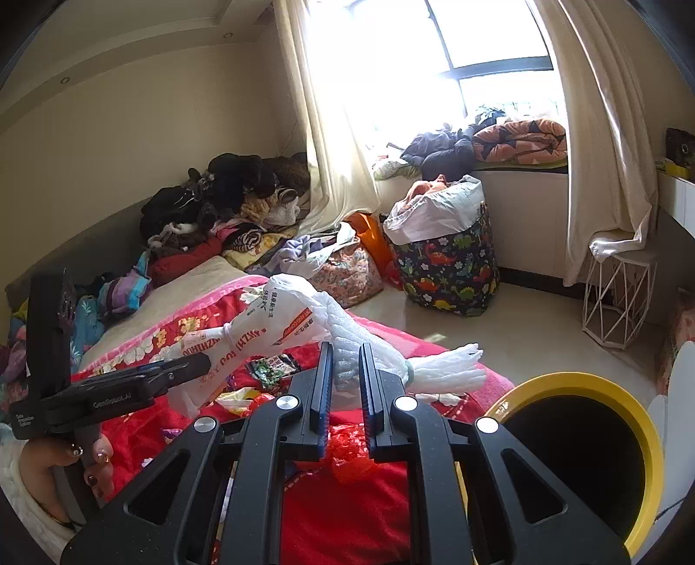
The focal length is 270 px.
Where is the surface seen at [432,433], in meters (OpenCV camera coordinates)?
(0.024, 0.041, 0.063)

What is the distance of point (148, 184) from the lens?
5.715ft

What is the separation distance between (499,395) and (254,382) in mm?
373

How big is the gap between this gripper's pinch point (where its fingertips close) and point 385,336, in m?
0.33

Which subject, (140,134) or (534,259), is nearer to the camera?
(534,259)

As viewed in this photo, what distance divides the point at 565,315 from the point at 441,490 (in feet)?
4.55

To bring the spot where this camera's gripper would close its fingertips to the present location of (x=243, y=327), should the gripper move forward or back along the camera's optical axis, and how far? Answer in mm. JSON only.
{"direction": "forward", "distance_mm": 63}

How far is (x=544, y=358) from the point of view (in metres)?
0.83

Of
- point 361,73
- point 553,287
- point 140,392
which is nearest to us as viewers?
point 140,392

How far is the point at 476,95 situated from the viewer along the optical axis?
1.47 m

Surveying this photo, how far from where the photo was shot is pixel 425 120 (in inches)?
74.12

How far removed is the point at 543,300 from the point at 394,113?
2.01m

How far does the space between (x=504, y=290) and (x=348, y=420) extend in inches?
52.49

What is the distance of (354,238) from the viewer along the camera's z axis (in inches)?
62.35

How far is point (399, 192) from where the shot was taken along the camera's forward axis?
5.411 ft

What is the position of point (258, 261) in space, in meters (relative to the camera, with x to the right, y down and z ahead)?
(-0.575, -0.155, 1.695)

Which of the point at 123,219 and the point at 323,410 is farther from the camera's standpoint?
the point at 123,219

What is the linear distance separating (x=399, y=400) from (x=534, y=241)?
1.43 m

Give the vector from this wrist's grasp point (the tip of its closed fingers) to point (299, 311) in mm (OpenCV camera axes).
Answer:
(-33, -18, 56)

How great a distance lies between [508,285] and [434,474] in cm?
155.0

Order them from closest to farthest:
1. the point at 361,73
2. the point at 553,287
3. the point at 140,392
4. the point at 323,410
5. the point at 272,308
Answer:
the point at 323,410 < the point at 140,392 < the point at 272,308 < the point at 553,287 < the point at 361,73

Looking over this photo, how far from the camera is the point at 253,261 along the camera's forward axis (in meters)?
1.67

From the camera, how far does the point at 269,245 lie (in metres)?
1.74

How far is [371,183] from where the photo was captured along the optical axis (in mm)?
1671

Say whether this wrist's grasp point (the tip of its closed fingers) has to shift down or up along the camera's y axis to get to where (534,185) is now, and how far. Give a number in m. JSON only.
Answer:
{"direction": "up", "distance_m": 0.517}

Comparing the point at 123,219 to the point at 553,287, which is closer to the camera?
the point at 553,287

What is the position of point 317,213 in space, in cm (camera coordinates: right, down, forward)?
(-19.3, -49.0, 176.6)
